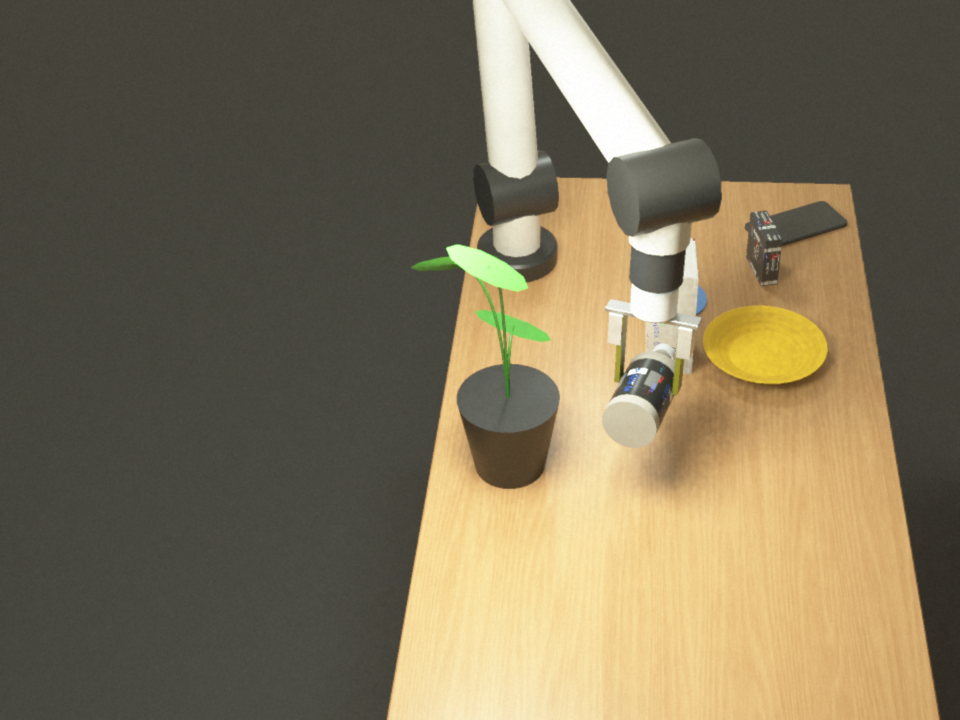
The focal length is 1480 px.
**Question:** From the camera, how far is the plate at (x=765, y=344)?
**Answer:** Somewhere near 7.0 ft.

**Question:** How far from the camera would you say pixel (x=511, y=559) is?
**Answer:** Its depth is about 6.0 ft.

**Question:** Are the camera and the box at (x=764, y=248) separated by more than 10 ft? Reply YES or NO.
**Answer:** NO

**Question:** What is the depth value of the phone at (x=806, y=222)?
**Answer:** Roughly 7.7 ft.

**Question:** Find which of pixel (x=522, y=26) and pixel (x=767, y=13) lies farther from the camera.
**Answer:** That's pixel (x=767, y=13).

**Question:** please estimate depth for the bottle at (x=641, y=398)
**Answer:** Approximately 5.9 ft.

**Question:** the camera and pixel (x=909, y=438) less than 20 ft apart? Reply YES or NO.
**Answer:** YES

